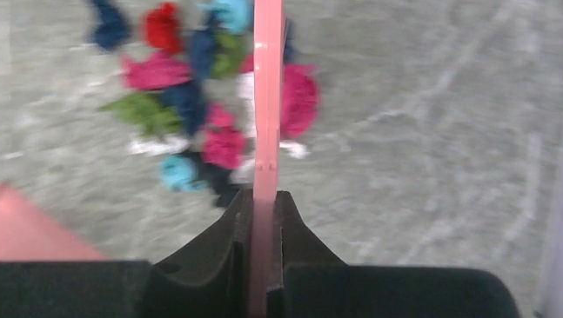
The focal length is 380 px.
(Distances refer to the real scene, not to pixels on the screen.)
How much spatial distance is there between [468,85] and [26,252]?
1.618 ft

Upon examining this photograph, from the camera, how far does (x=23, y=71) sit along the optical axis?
352 mm

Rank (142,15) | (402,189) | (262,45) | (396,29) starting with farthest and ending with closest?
(402,189), (396,29), (142,15), (262,45)

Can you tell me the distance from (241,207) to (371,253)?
337 millimetres

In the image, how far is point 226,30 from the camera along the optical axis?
352mm

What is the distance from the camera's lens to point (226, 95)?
1.237ft

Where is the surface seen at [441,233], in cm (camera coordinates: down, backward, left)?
(8.4, -43.1, -18.2)

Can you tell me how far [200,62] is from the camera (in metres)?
0.349

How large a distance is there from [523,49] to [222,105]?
33.1 cm

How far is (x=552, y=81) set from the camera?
0.417 m

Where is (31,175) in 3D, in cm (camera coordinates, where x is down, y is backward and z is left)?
(1.6, -36.9, 24.6)

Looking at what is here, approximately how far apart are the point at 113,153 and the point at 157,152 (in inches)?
1.67

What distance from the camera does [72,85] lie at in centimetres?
35.9

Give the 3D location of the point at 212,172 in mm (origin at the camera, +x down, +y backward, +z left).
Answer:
(13, -378, 69)

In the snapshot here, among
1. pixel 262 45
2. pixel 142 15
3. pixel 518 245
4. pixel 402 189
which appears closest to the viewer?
pixel 262 45

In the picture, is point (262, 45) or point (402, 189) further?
point (402, 189)

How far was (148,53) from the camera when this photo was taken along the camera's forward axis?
0.362m

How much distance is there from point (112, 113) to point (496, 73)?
0.405 meters

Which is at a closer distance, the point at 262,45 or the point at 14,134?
the point at 262,45

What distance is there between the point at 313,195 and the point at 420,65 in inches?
7.00

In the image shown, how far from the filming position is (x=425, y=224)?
427 millimetres

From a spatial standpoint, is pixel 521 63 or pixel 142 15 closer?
pixel 142 15

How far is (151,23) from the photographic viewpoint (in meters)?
0.355
